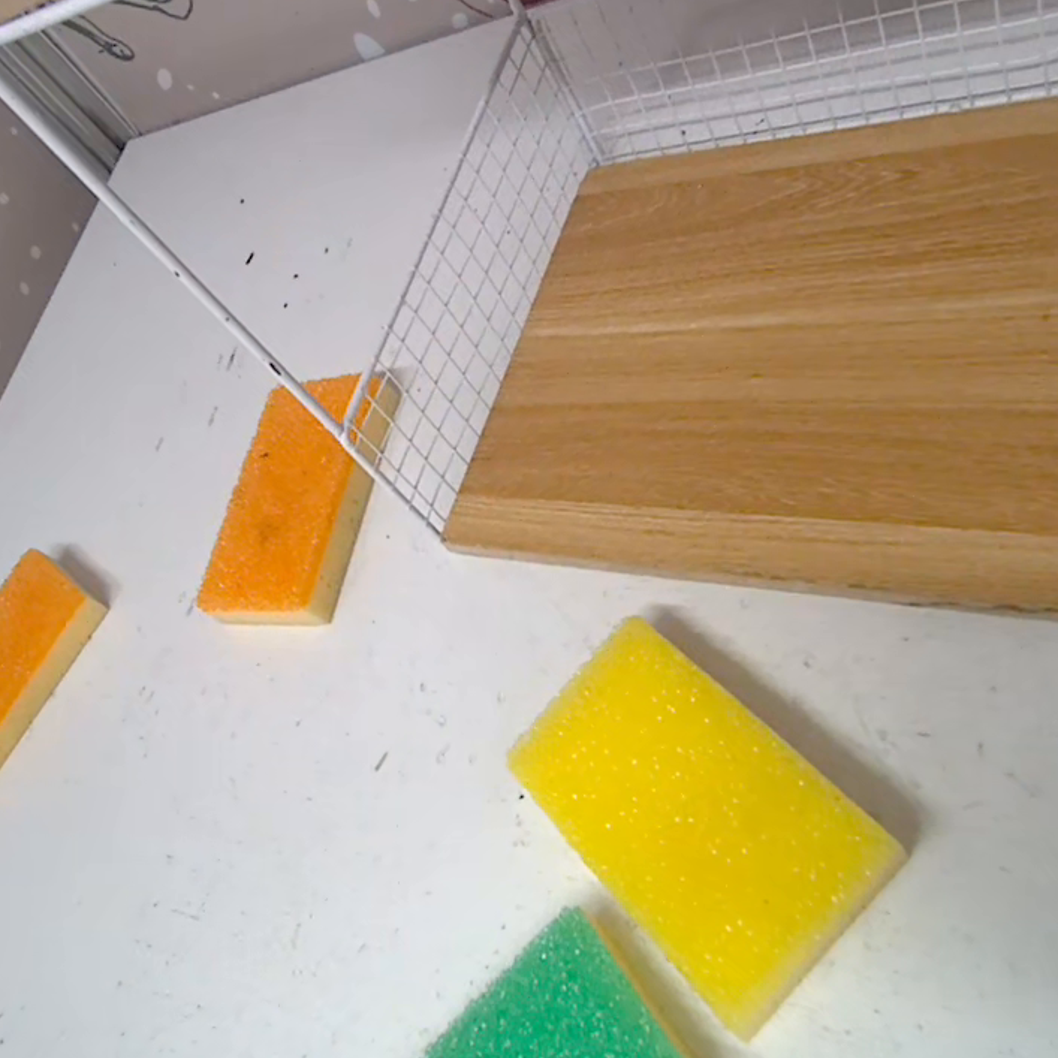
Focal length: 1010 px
Operator: If the yellow sponge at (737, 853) were nudged toward the picture's centre line, which way would it travel, left or right?
Robot: left
Operator: In a per-half count of items, which half's total, left or right, does the yellow sponge add to?
Robot: right
